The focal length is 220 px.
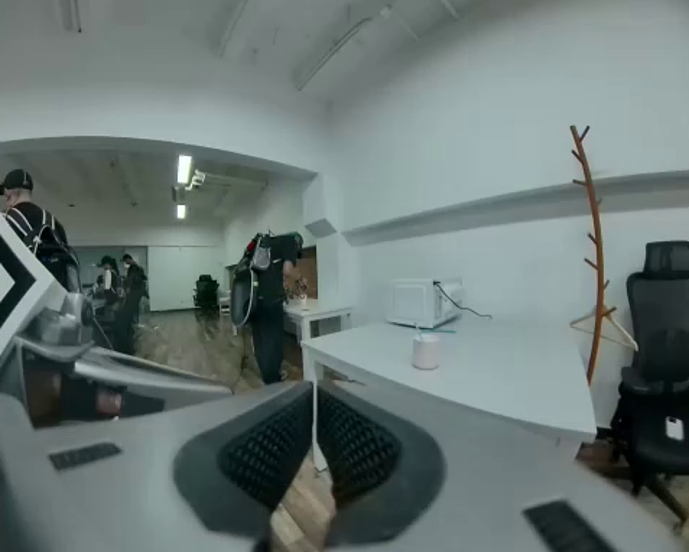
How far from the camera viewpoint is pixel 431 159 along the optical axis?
1.464 metres

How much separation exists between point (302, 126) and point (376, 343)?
2274 mm

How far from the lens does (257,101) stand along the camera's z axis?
1696 millimetres

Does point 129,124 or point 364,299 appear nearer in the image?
point 129,124

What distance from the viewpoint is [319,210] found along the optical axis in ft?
7.064

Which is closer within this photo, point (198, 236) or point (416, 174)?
point (416, 174)

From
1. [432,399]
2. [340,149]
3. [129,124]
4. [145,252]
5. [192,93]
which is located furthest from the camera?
[145,252]

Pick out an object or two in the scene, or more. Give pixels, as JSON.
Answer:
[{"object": "thin straw", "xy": [418, 331]}]

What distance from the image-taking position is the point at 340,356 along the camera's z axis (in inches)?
30.45

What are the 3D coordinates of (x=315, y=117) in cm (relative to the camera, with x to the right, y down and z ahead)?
(-28.1, -181.6, 216.4)

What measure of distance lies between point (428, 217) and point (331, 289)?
3.868ft

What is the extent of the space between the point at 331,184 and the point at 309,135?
2.042 feet

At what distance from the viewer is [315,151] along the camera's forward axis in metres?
2.146

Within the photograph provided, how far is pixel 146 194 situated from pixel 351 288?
6.250 metres

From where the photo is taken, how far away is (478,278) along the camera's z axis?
1.408 meters

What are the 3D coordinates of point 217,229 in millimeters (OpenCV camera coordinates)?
(-3854, -1456, 5887)

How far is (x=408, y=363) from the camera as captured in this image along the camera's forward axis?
69.2 centimetres

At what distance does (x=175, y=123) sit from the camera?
1.214 metres
